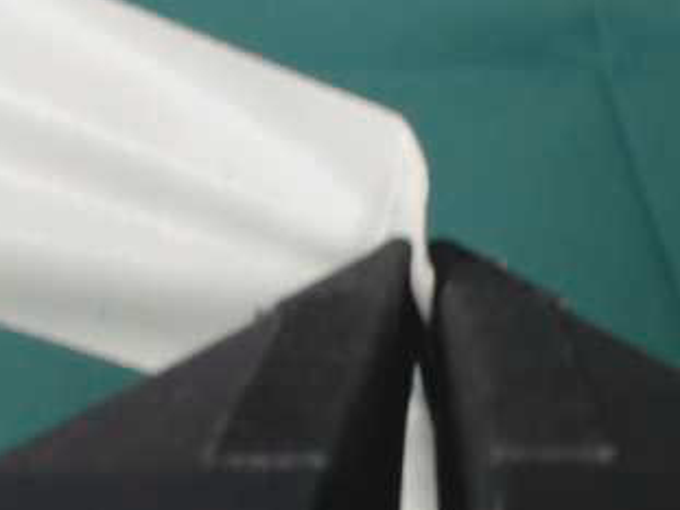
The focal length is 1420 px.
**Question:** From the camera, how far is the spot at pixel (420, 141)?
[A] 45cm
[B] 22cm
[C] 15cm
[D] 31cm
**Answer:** [A] 45cm

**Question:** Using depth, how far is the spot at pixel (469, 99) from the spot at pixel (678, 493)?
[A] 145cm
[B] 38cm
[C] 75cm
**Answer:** [B] 38cm

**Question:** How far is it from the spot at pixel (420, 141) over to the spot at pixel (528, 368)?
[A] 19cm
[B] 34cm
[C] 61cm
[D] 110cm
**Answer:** [B] 34cm

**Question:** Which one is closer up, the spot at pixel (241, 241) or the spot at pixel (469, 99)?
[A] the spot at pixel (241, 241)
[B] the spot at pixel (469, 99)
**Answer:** [A] the spot at pixel (241, 241)

